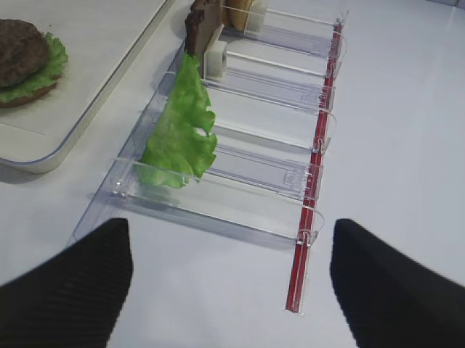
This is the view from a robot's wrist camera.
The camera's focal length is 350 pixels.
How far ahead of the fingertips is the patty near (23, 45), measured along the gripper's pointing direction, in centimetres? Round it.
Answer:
27 centimetres
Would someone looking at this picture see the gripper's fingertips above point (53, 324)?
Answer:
Yep
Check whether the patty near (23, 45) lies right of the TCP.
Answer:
Nope
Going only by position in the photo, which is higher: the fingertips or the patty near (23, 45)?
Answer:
The patty near (23, 45)
